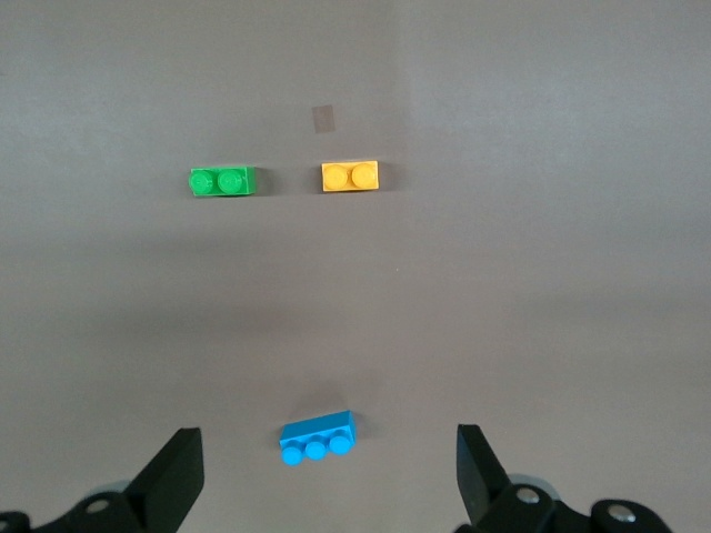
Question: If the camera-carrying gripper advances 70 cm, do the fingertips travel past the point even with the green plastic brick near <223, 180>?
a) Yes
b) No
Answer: a

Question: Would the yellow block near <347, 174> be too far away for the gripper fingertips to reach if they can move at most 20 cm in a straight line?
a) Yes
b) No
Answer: a

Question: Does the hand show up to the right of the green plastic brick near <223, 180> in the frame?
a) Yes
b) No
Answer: a

